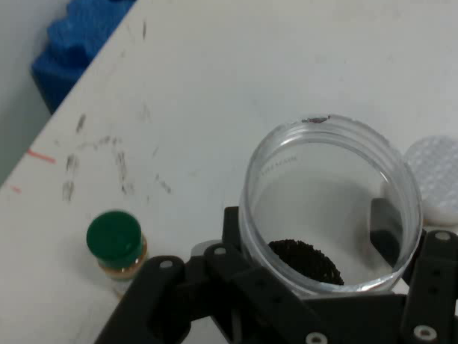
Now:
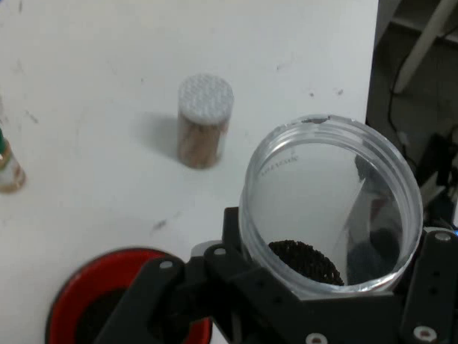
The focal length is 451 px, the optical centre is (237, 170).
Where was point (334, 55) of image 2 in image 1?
out of view
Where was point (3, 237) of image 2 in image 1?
out of view
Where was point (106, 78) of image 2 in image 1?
[255, 129]
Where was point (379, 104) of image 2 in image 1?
out of view
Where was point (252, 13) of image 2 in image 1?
[440, 36]
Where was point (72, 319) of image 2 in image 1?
out of view
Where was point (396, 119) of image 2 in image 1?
out of view
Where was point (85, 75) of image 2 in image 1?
[228, 124]
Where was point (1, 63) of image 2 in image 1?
[123, 109]
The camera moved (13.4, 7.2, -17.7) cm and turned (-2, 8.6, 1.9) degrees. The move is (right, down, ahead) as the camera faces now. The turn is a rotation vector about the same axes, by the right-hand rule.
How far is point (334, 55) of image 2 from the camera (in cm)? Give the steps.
Same point in image 1: out of view, so can't triangulate
Depth ≈ 74.4 cm
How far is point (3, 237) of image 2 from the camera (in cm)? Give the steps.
Same point in image 1: out of view, so can't triangulate
Depth ≈ 51.7 cm
